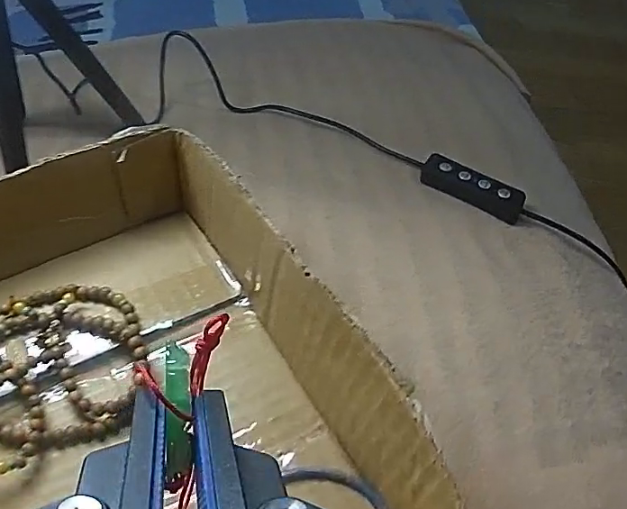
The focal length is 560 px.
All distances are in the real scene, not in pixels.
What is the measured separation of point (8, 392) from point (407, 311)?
20.5 centimetres

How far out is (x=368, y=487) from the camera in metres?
0.22

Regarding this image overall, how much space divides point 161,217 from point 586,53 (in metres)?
1.32

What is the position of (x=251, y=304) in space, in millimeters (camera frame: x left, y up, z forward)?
(31, -25, 277)

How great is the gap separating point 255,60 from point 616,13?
156.0cm

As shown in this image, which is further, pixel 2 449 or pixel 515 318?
pixel 515 318

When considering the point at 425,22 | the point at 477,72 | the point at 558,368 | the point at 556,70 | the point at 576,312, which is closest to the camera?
the point at 558,368

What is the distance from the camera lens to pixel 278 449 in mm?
229

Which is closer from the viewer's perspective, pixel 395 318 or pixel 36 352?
pixel 36 352

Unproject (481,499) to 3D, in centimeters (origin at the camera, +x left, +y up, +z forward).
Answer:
(-8.1, -10.7, 22.5)

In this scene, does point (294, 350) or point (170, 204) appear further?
point (170, 204)

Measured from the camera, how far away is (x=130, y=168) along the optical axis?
11.21 inches

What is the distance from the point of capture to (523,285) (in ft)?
1.00

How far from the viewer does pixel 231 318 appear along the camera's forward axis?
273mm

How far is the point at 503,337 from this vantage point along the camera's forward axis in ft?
0.92

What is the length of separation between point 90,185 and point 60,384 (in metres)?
0.11

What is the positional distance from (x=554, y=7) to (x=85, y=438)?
1.64 metres

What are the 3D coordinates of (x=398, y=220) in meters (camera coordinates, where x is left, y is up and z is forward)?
(-0.052, 0.020, 0.331)

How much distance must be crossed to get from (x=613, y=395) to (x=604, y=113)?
1001 millimetres

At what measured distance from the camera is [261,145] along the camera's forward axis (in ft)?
1.22

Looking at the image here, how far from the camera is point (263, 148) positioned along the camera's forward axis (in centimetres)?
37.0

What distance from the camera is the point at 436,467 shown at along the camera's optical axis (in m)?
0.18

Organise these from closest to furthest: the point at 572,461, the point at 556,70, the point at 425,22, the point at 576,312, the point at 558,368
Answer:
the point at 572,461 → the point at 558,368 → the point at 576,312 → the point at 425,22 → the point at 556,70
